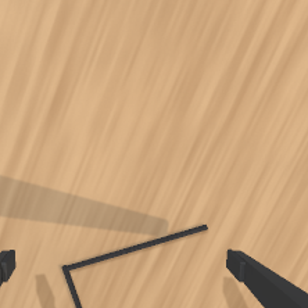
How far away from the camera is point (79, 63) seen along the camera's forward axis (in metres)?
0.160

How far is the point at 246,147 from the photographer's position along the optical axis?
18.2 cm

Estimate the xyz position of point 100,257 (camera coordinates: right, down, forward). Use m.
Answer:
(-0.028, 0.055, 0.171)

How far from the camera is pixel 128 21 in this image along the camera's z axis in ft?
0.533

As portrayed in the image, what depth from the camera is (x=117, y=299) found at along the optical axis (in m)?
0.178

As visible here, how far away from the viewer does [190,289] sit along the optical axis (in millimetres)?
186

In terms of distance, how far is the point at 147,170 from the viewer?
0.173 meters

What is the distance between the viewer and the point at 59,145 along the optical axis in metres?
0.162

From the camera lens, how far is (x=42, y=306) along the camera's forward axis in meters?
0.170

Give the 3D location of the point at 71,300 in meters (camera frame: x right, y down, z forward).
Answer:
(-0.046, 0.082, 0.173)

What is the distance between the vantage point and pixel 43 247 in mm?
166
